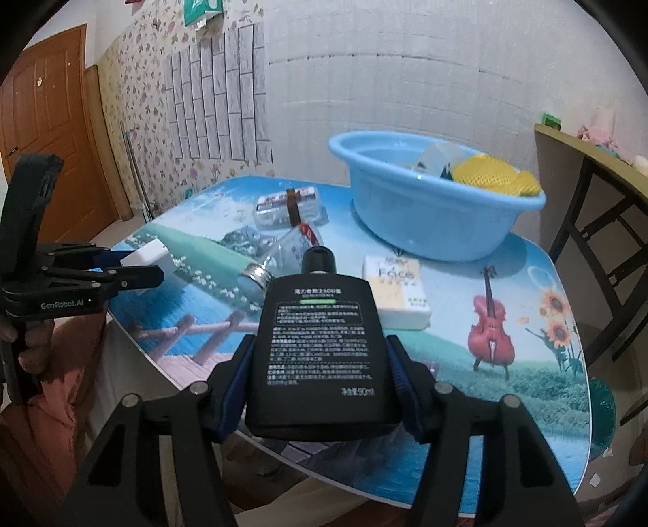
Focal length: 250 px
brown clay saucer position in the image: Not in view.
the spot at pixel column 365, row 336 camera depth: 108 millimeters.
the spot at pixel column 181, row 103 ↔ the spot at pixel column 494, row 170 distance: 1291 millimeters.
